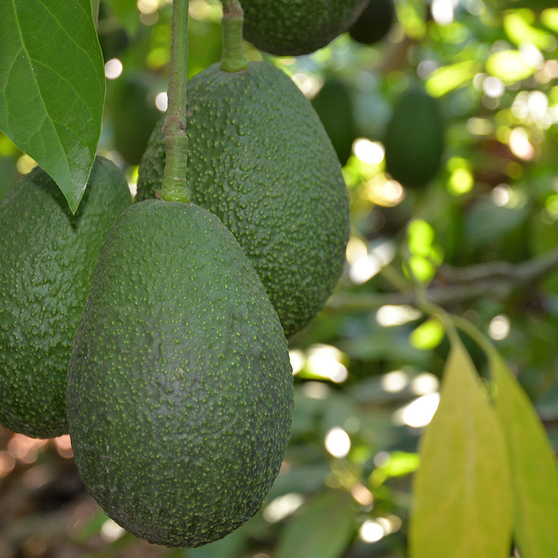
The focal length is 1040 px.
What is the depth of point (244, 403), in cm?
31.8
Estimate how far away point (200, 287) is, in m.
0.320
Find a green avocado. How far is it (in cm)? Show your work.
Pixel: (178, 378)
Edges: (170, 202), (184, 546)
Span in the image = √((184 - 170)² + (546 - 202)²) = 344 px
True span ≈ 10.5 cm
Depth = focal length · true span / span in the image = 1040 · 10.5 / 344 = 31.7 cm
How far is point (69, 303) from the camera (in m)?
0.337
